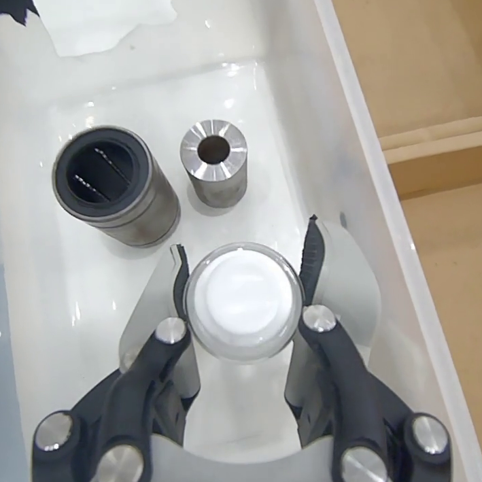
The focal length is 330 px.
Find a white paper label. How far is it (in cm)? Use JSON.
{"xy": [105, 4], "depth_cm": 18.3}
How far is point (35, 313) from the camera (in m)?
0.214
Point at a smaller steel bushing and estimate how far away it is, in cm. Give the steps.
Location: (214, 164)
Opposite edges: (183, 163), (247, 163)
Size in pixels = 247 - 183 = 64 px
Real size ~ 3.6 cm
Depth = focal length * real size / size in pixels = 330 * 3.6 / 64 = 18.6 cm
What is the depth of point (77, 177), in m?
0.172
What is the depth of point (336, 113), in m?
0.154
